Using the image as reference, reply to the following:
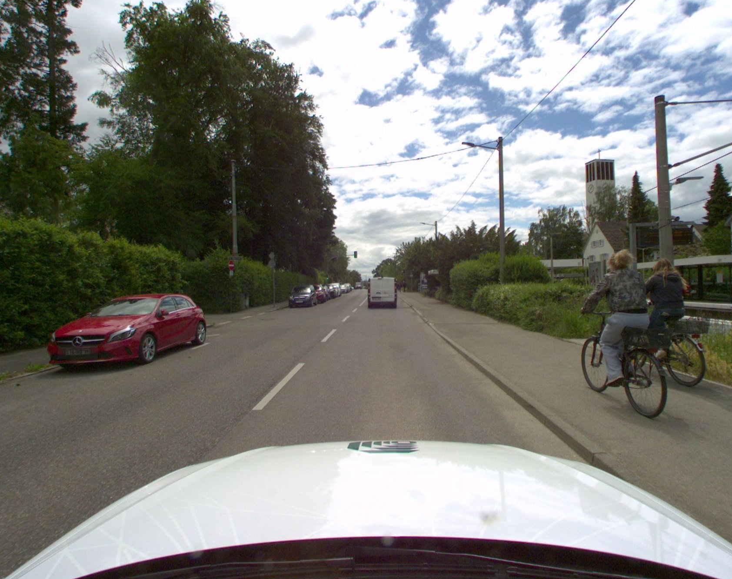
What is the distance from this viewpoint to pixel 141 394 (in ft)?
20.3

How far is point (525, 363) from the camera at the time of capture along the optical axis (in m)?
7.49

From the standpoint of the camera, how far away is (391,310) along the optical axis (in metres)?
24.7

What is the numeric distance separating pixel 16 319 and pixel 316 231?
42.3m

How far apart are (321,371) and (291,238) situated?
43.3m

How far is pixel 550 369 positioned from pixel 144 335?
7903 mm

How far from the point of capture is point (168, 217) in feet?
103

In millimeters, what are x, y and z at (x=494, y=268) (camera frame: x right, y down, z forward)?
(7175, -1142, 23147)

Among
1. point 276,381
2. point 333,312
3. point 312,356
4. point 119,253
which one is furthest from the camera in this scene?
point 333,312

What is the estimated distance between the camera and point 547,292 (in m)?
14.7

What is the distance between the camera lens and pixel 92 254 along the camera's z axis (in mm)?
13115

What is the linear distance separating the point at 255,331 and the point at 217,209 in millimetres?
26630

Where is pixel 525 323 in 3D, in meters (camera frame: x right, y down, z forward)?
(5.05, 1.06, 13.21)

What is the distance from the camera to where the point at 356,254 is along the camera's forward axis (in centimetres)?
6567

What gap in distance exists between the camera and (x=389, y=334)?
12779mm

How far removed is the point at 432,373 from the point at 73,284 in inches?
431

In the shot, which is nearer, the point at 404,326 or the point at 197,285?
the point at 404,326

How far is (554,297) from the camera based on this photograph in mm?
13913

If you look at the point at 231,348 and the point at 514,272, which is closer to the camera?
the point at 231,348

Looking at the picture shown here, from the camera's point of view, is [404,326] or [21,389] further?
[404,326]

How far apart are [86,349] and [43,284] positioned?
4620 mm

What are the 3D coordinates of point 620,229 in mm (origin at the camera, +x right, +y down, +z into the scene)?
(47097, -10878, 76644)

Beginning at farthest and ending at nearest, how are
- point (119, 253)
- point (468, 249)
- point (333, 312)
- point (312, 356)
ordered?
point (468, 249)
point (333, 312)
point (119, 253)
point (312, 356)
